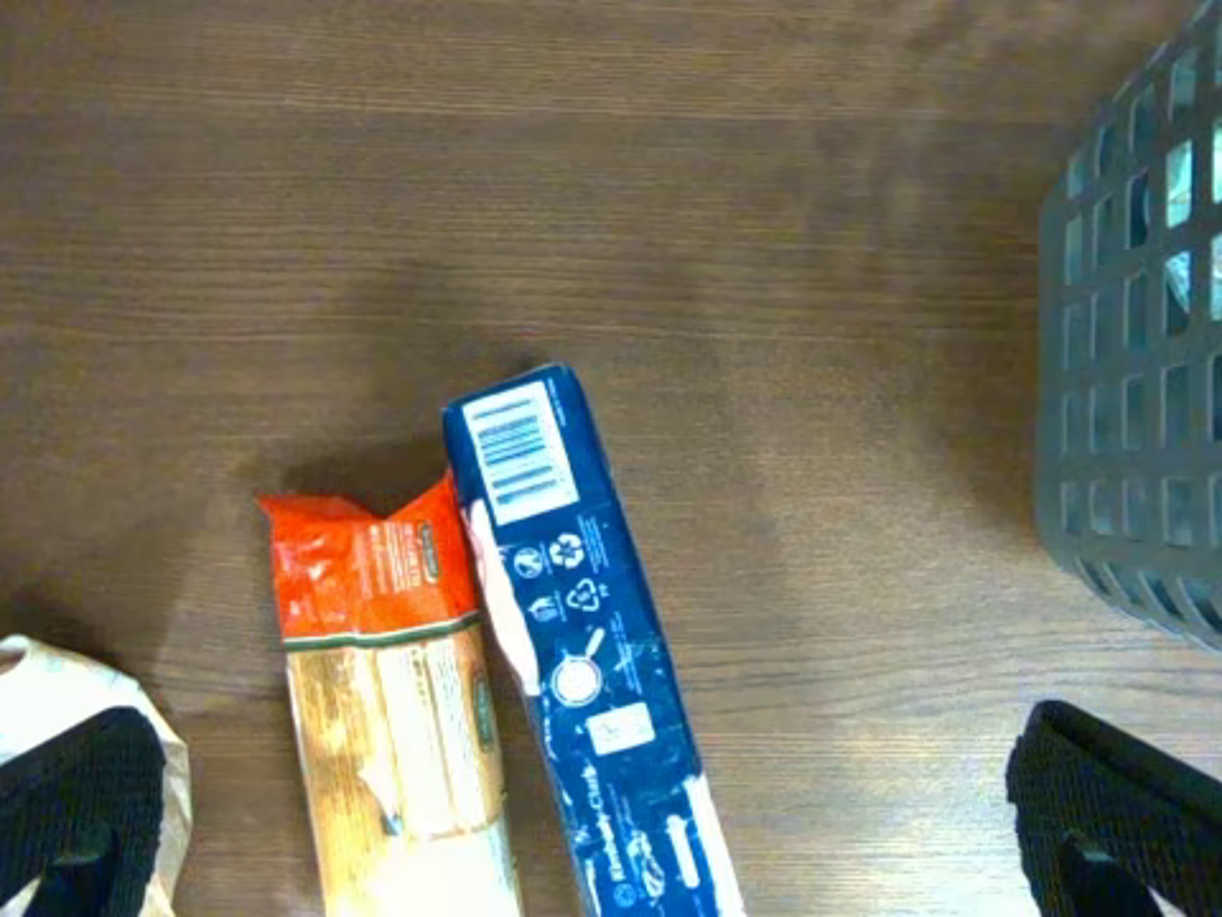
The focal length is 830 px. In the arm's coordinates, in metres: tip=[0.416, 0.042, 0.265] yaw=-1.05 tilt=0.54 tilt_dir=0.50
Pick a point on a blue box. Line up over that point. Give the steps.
Blue box: at (571, 666)
Spot straight below the gripper: (600, 600)
Offset right in the image ≈ -0.010 m
Offset up in the image ≈ -0.023 m
Image right, in the arm's axes = (cos(yaw), sin(yaw)) = (cos(-1.05), sin(-1.05)) = (0.498, -0.867)
Image up, in the arm's axes = (-sin(yaw), cos(yaw)) = (0.867, 0.498)
Move = offset right * image right + offset up * image up = -0.010 * (0.498, -0.867) + (-0.023) * (0.867, 0.498) = (-0.025, -0.003) m
New position = tip + move = (0.416, 0.042) + (-0.025, -0.003) = (0.391, 0.039) m
Length of the move = sqrt((-0.025)^2 + (-0.003)^2) = 0.025 m
Already lined up (within 0.02 m)? 0.025 >= 0.02, so no
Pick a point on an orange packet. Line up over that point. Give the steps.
Orange packet: at (395, 689)
Spot straight below the gripper: (600, 600)
Offset right in the image ≈ -0.080 m
Offset up in the image ≈ -0.038 m
Image right, in the arm's axes = (cos(yaw), sin(yaw)) = (cos(-1.05), sin(-1.05)) = (0.498, -0.867)
Image up, in the arm's axes = (-sin(yaw), cos(yaw)) = (0.867, 0.498)
Move = offset right * image right + offset up * image up = -0.080 * (0.498, -0.867) + (-0.038) * (0.867, 0.498) = (-0.073, 0.050) m
New position = tip + move = (0.416, 0.042) + (-0.073, 0.050) = (0.343, 0.092) m
Length of the move = sqrt((-0.073)^2 + 0.050^2) = 0.088 m
Already lined up (within 0.02 m)? 0.088 >= 0.02, so no
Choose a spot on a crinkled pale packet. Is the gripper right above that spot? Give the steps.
Crinkled pale packet: at (3, 727)
Spot straight below the gripper: (600, 600)
Offset right in the image ≈ -0.225 m
Offset up in the image ≈ -0.052 m
Image right, in the arm's axes = (cos(yaw), sin(yaw)) = (cos(-1.05), sin(-1.05)) = (0.498, -0.867)
Image up, in the arm's axes = (-sin(yaw), cos(yaw)) = (0.867, 0.498)
Move = offset right * image right + offset up * image up = -0.225 * (0.498, -0.867) + (-0.052) * (0.867, 0.498) = (-0.157, 0.169) m
New position = tip + move = (0.416, 0.042) + (-0.157, 0.169) = (0.259, 0.211) m
Length of the move = sqrt((-0.157)^2 + 0.169^2) = 0.231 m
Lined up (within 0.02 m)? 0.231 >= 0.02, so no
